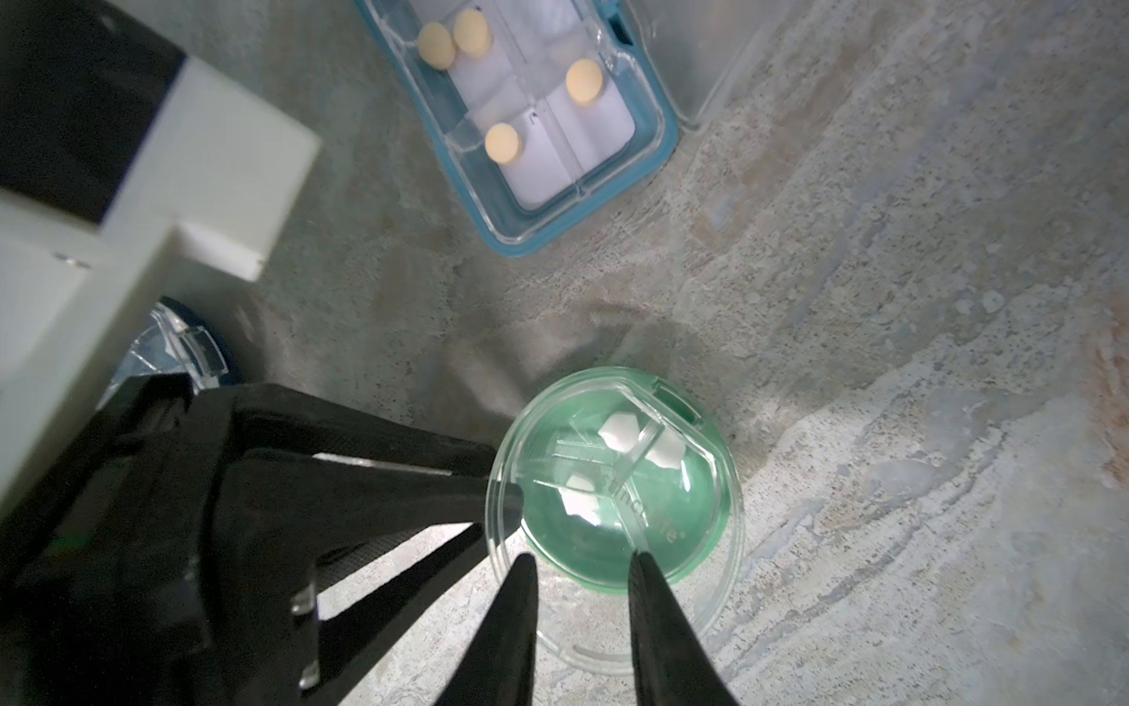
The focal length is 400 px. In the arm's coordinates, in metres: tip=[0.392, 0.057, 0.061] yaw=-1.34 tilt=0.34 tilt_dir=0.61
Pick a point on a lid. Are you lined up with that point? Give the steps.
Lid: pixel (617, 462)
Where the gripper would land: (593, 480)
Gap right in the picture ≈ 0.009 m
Gap up in the picture ≈ 0.007 m
Picture right, in the arm's axes = (cos(yaw), sin(yaw)) = (cos(-1.34), sin(-1.34)) = (0.229, -0.973)
Picture up, in the arm's axes = (-sin(yaw), cos(yaw)) = (0.973, 0.229)
Move = gap right × picture right + gap up × picture up = 0.009 × (0.229, -0.973) + 0.007 × (0.973, 0.229) = (0.009, -0.007) m
Target = tip + move = (0.392, 0.057) + (0.009, -0.007) = (0.401, 0.050) m
Length of the move = √(0.009² + (-0.007)²) = 0.011 m
Lined up (within 0.02 m)? 0.011 < 0.02, so yes
